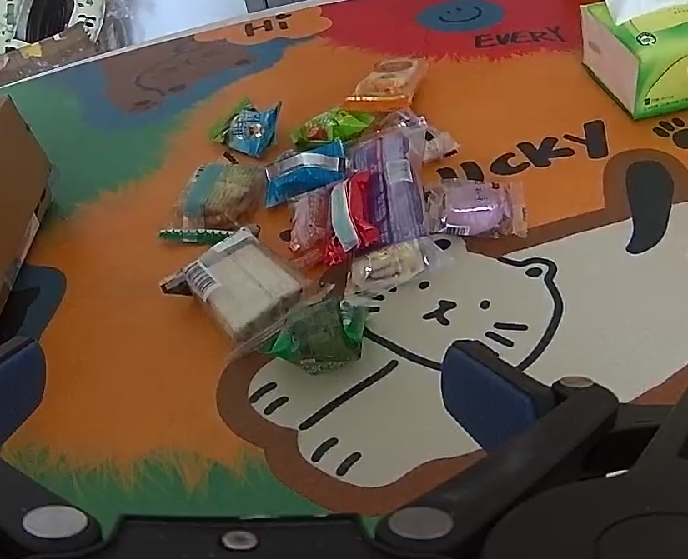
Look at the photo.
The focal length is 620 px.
How much distance separates the camera from the dozen snack packets seen at (306,212)? Round it.
Answer:
0.38m
How much distance separates the camera from the spot at (32,212)? Round it.
Answer:
0.41m
How much distance separates the camera from the spot at (552,51)? Round it.
Answer:
0.52m
How much distance separates the camera from the spot at (134,108)? Round it.
Answer:
0.57m
How much distance separates the camera from the spot at (58,308)? Round it.
Answer:
0.38m
How much distance separates the camera from the spot at (297,88)? Round it.
Answer:
0.54m
Depth-wise, the spot at (501,425) or the spot at (645,62): which comes first?
Answer:
the spot at (501,425)
What distance is there between the spot at (134,108) and the spot at (645,62)? Round it.
Answer:
0.46m
